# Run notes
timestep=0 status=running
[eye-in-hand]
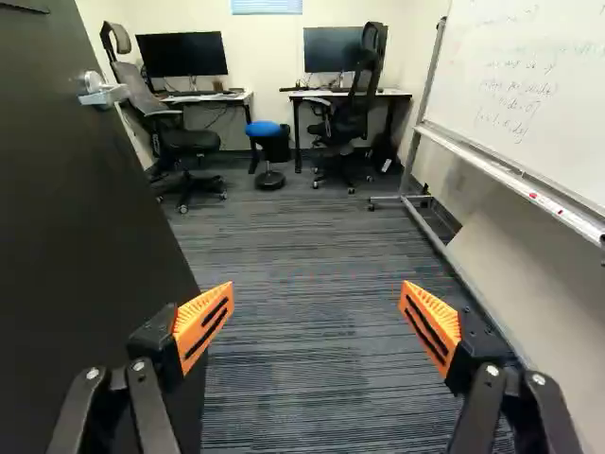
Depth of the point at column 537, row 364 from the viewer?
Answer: 880mm
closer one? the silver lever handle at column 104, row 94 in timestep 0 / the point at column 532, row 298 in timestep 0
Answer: the silver lever handle at column 104, row 94 in timestep 0
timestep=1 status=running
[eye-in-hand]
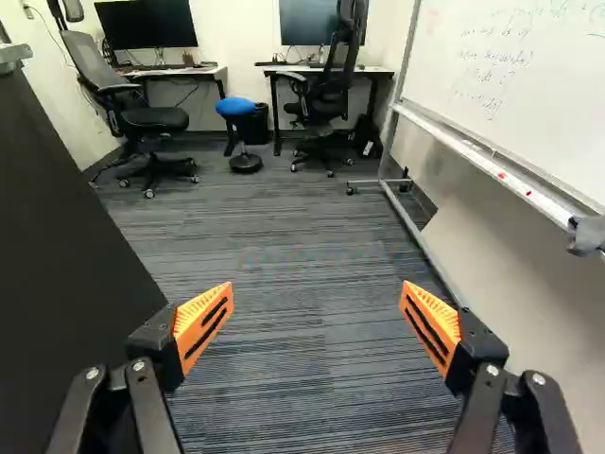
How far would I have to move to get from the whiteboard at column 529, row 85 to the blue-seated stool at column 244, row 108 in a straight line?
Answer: 1778mm
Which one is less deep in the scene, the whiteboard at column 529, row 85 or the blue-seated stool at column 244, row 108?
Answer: the whiteboard
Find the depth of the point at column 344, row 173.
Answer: 2221mm
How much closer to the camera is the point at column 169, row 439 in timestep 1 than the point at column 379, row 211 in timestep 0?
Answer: 1881mm
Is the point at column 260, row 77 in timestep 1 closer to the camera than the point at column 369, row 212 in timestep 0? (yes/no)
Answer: no
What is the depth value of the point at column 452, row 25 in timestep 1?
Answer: 959mm
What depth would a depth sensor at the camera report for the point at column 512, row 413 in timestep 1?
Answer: 101mm
